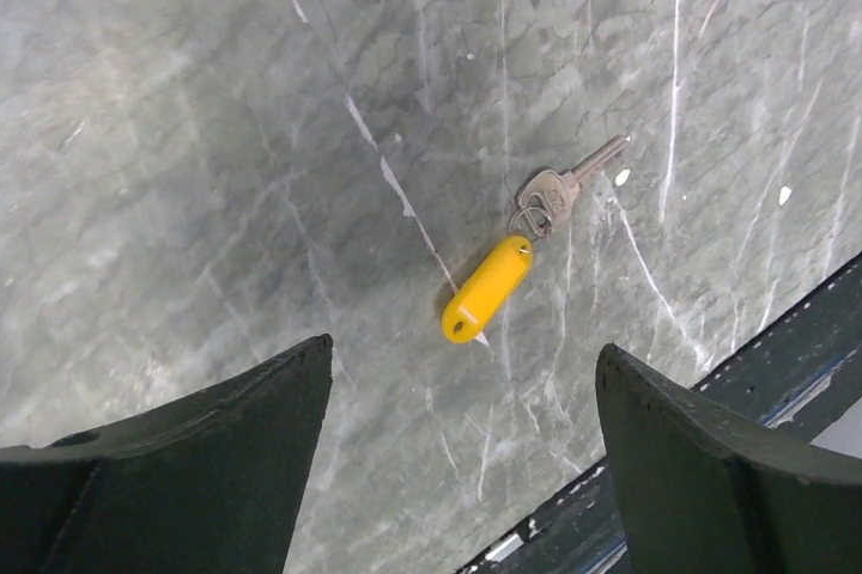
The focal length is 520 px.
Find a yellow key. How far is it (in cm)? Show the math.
Position in the image: (501, 272)
Edge pixels: (448, 337), (527, 239)
Size in pixels = sqrt((527 - 448)**2 + (337 - 239)**2) = 126 px
Physical size ~ 4.9 cm
Depth = focal length * physical size / size in pixels = 520 * 4.9 / 126 = 20.2 cm
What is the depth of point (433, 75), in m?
0.17
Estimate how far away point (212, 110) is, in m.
0.15
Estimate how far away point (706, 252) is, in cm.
25.3
